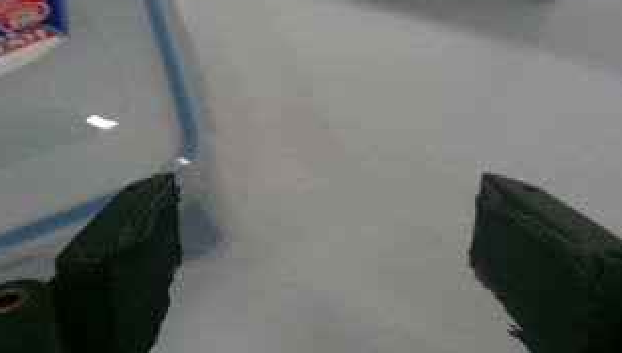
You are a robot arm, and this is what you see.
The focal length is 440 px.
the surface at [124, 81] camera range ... 14cm
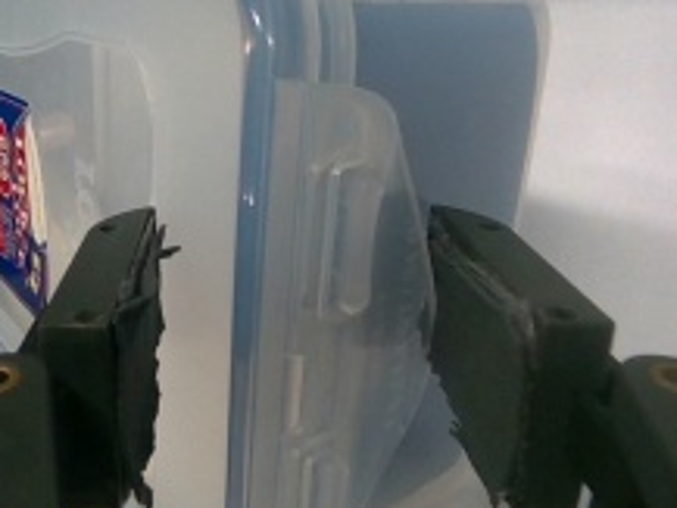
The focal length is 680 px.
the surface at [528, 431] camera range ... 8cm
